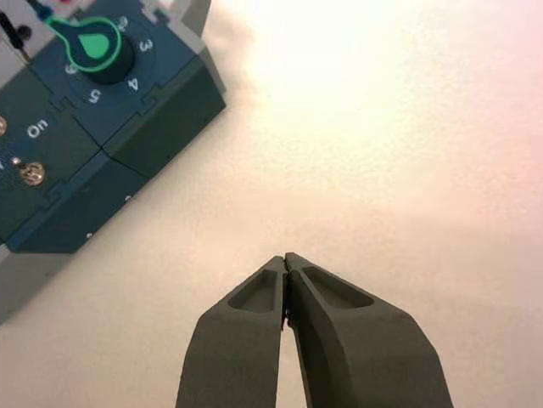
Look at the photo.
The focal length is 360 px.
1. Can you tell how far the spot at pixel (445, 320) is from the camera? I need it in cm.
Its depth is about 30.3 cm.
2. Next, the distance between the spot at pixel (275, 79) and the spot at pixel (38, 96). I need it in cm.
Roughly 20.2 cm.
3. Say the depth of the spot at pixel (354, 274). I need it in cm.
The spot at pixel (354, 274) sits about 31.5 cm away.
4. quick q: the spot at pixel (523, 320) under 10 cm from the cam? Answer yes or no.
no
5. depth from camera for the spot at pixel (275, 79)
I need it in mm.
350 mm.
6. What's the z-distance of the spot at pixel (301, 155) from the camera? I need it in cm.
About 33.5 cm.
